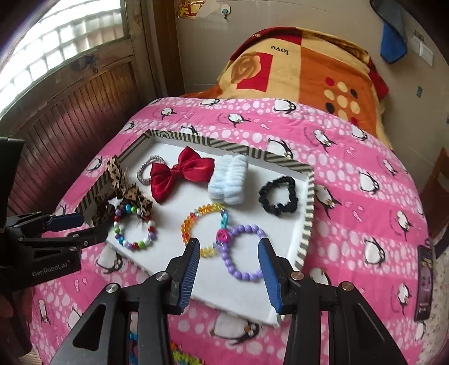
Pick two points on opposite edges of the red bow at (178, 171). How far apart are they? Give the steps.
Real size ~ 10.5 cm
Edge pixels: (150, 184), (210, 158)
Size in the image = sqrt((210 - 150)**2 + (184 - 158)**2) = 65 px
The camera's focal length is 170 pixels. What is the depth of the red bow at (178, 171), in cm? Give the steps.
Distance from the camera = focal length * real size / size in the image = 170 * 10.5 / 65 = 27.5 cm
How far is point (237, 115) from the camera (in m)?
0.361
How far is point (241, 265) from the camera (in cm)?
19.7
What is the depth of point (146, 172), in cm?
29.0
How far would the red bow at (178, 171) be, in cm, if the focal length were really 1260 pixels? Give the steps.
Distance from the camera = focal length * real size / size in the image = 1260 * 10.5 / 65 = 203.5 cm
